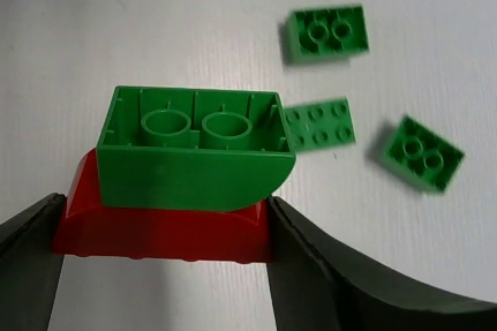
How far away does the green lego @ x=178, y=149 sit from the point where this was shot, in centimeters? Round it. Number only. 11
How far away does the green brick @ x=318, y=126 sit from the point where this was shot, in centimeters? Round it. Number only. 30
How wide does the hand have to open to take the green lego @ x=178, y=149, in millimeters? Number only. 47
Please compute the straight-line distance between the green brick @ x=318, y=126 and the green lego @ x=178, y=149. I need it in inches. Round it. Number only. 8
